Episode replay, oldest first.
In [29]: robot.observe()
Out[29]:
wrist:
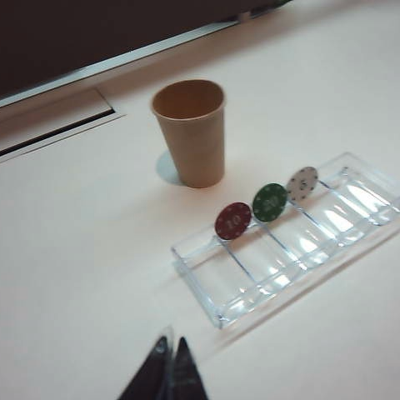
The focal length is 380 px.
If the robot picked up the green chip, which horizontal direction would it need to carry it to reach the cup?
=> Left
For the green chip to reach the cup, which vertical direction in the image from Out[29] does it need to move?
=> Up
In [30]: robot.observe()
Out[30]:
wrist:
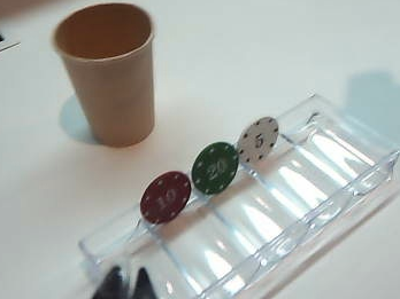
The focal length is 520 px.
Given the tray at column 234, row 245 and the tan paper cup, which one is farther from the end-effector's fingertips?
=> The tan paper cup
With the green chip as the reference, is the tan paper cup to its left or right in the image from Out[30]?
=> Left
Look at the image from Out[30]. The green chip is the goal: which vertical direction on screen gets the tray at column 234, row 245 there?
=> Up
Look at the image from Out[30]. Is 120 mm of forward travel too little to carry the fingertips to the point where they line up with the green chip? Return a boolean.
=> True
